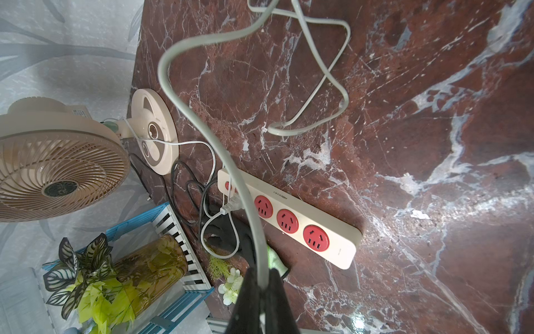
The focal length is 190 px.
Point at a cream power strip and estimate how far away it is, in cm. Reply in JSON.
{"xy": [332, 239], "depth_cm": 24.0}
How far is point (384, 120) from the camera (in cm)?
19.5
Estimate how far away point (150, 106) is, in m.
0.458
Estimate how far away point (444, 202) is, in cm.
18.4
